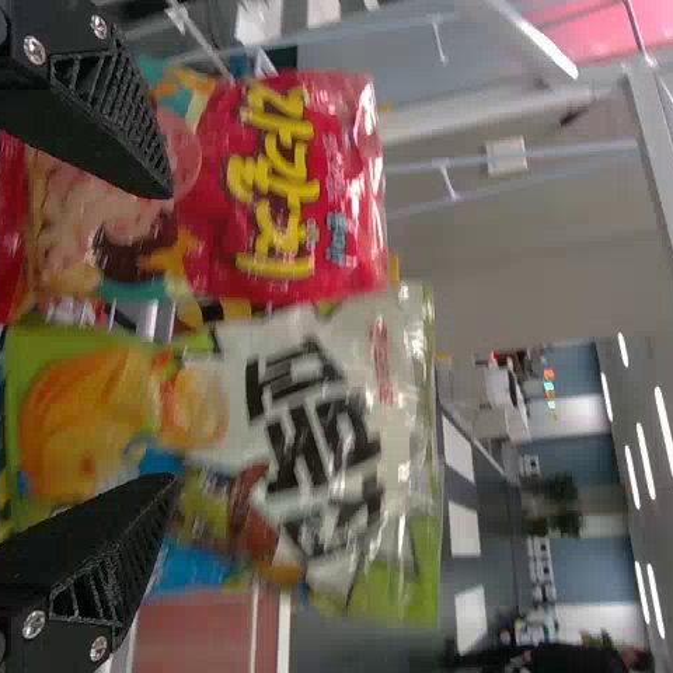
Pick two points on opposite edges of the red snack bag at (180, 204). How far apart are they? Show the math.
Actual size ~ 12.5 cm
Endpoints: (172, 70), (186, 296)
Apparent size = sqrt((186 - 172)**2 + (296 - 70)**2) = 226 px
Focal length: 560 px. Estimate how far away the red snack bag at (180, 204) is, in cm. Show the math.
Distance from the camera = focal length * actual size / apparent size = 560 * 12.5 / 226 = 31.0 cm
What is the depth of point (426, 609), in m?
0.256
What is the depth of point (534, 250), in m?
1.578
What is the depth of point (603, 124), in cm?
161.1
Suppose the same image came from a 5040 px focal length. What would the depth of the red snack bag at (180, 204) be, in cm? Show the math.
Distance from the camera = focal length * actual size / apparent size = 5040 * 12.5 / 226 = 278.8 cm
